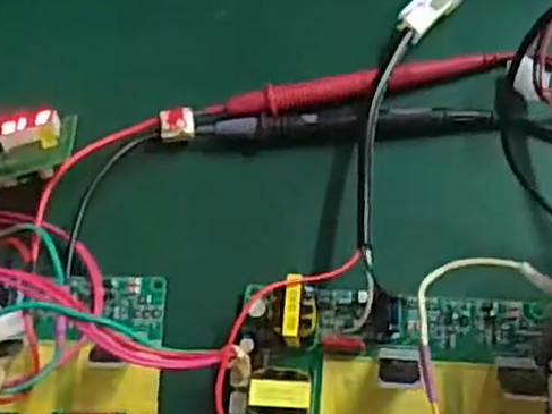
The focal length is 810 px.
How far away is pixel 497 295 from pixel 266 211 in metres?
0.116

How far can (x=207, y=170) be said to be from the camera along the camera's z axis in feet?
1.232

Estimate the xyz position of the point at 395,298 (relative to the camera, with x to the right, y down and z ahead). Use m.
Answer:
(0.048, 0.037, 0.328)

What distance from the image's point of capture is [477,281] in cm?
32.8

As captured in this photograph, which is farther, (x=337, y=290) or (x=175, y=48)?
(x=175, y=48)

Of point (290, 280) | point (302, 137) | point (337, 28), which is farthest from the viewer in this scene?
point (337, 28)

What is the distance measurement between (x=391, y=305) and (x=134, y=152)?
0.133m

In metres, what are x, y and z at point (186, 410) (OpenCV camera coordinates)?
(-0.035, 0.080, 0.324)

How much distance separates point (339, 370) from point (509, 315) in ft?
0.236

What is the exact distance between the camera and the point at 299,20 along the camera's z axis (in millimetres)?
487

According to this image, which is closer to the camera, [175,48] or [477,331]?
[477,331]

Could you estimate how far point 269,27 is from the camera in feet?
1.597

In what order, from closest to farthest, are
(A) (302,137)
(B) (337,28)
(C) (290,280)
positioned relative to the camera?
(C) (290,280)
(A) (302,137)
(B) (337,28)

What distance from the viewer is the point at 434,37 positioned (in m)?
0.368

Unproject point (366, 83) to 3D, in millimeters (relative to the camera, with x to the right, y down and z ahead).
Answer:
(40, -54, 355)

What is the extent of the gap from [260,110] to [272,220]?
0.058m

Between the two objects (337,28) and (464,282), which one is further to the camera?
(337,28)

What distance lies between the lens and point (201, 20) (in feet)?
1.591

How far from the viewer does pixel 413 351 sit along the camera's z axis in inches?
12.54

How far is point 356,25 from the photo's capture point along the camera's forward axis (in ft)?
1.581

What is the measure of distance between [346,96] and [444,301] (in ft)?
0.323

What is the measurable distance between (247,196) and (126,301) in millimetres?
78

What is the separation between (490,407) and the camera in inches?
12.36
